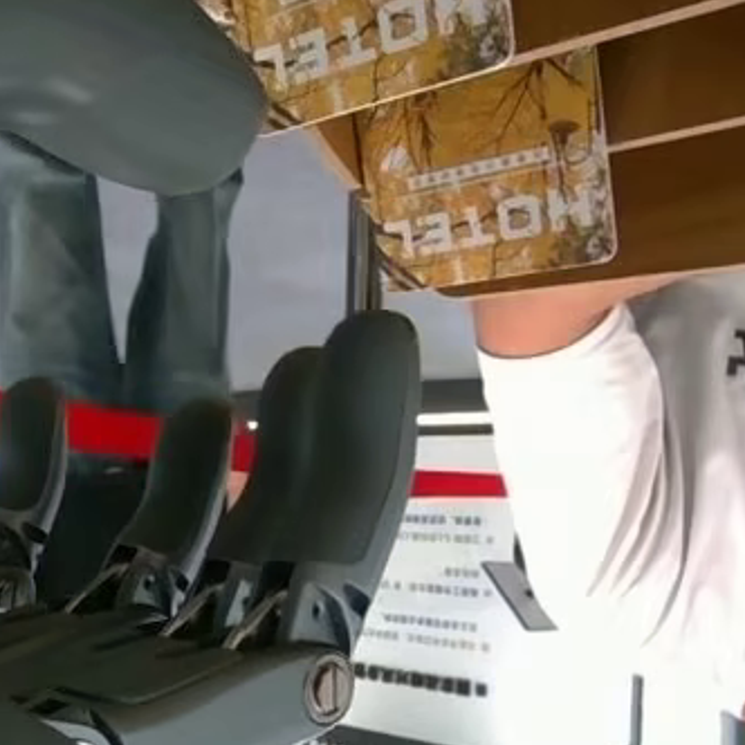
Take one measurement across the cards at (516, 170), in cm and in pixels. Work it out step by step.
Actual span: about 5.1 cm
Edge pixels: (368, 196), (609, 154)
Span in pixels = sqrt((609 - 368)^2 + (196 - 154)^2) = 245 px
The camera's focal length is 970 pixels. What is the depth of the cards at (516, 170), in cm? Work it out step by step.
Distance = focal length * actual span / span in pixels = 970 * 5.1 / 245 = 20.2 cm
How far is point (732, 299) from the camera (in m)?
0.69
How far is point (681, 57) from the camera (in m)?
0.17
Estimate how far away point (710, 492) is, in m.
0.70
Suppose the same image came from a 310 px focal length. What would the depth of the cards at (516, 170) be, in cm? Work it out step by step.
Distance = focal length * actual span / span in pixels = 310 * 5.1 / 245 = 6.5 cm
